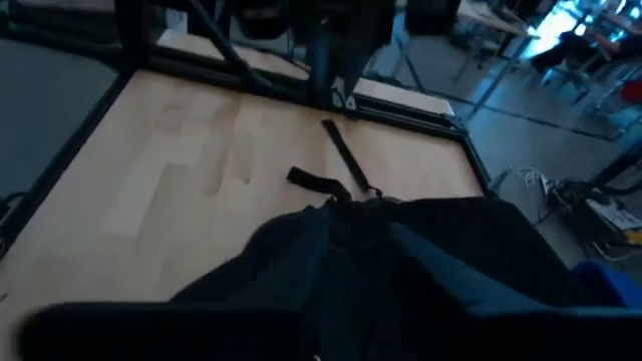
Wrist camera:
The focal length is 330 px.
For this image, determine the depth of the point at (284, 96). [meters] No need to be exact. 0.70 meters
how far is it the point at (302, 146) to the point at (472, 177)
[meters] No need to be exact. 0.39 meters
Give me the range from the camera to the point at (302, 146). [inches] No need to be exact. 24 inches
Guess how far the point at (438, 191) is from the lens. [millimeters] 650 millimeters
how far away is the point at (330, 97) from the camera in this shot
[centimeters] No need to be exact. 71 centimeters
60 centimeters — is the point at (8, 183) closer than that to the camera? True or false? True
